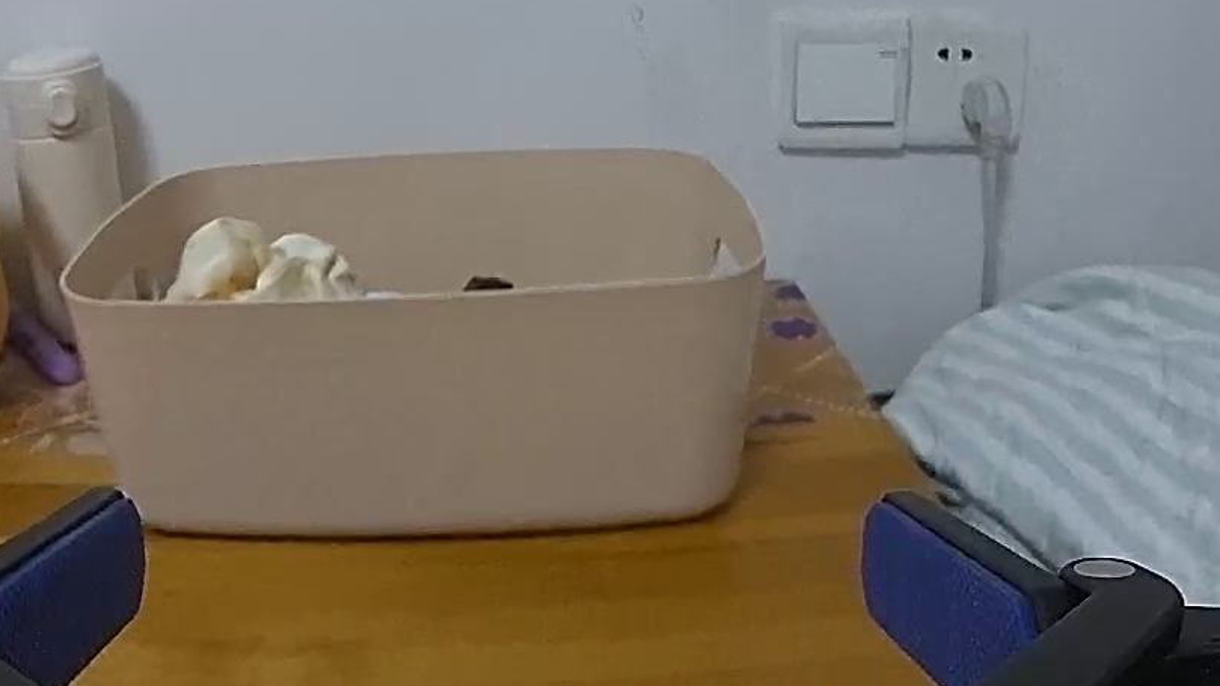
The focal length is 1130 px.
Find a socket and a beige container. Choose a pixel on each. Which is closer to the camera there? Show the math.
Socket: pixel (956, 50), depth ≈ 67.2 cm
Beige container: pixel (579, 397), depth ≈ 43.5 cm
Depths: 43.5 < 67.2
Answer: beige container
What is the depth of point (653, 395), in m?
0.44
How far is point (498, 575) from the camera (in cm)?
45.0
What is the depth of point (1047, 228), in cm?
71.3
